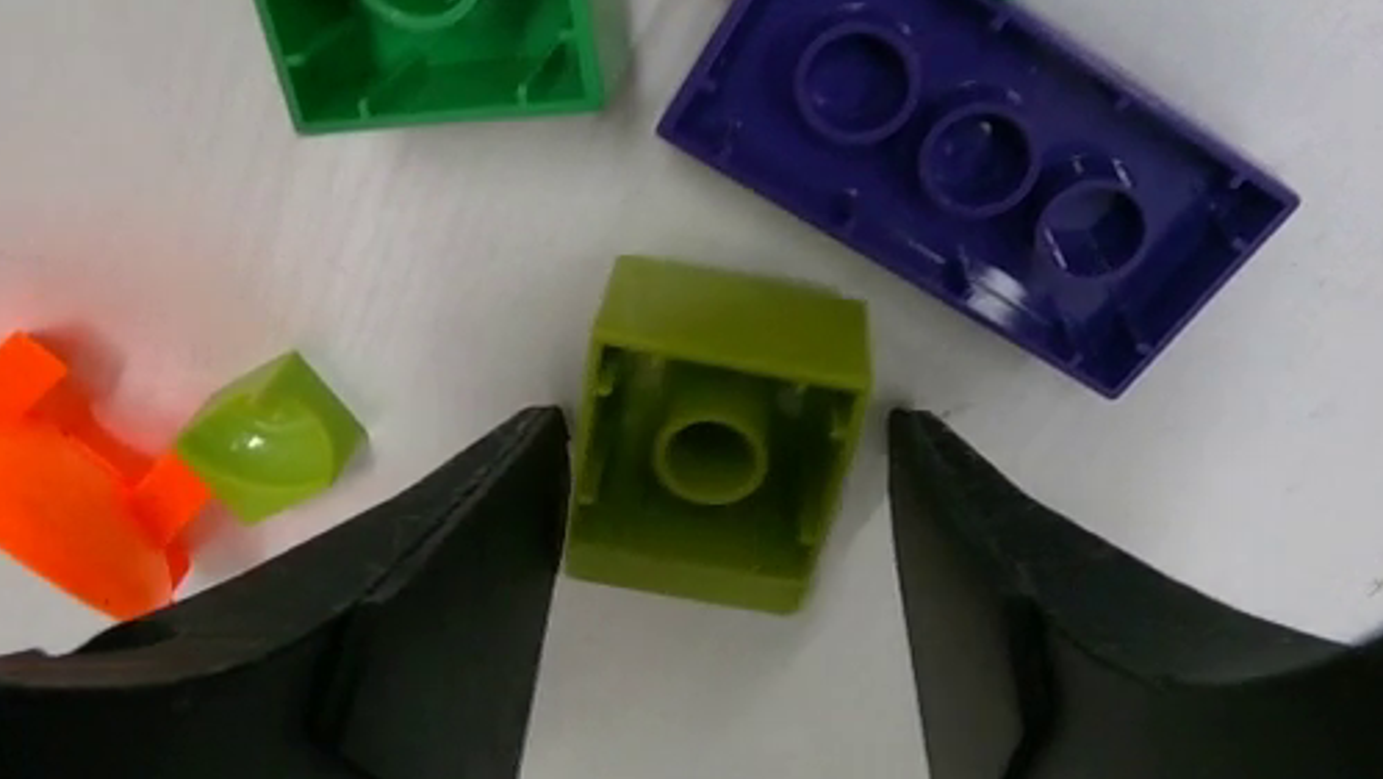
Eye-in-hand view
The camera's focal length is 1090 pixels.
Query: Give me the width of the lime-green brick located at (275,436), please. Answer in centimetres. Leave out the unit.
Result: 2.0
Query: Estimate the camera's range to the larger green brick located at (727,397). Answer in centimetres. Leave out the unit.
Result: 13.0
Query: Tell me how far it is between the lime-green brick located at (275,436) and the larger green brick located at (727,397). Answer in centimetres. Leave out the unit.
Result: 6.4
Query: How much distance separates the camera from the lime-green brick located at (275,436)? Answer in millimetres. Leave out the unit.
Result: 146
